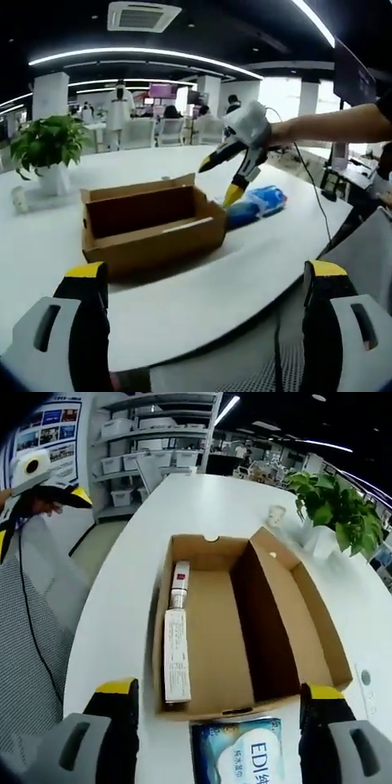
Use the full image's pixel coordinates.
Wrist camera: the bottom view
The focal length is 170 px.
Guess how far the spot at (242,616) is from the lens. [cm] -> approx. 29.8 cm
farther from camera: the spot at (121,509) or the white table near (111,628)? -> the spot at (121,509)
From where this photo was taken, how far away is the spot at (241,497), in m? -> approx. 0.849 m
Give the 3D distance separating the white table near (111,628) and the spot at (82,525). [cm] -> approx. 221.3 cm
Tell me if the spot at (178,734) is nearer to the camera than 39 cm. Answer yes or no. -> yes
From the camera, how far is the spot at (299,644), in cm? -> approx. 18.9 cm
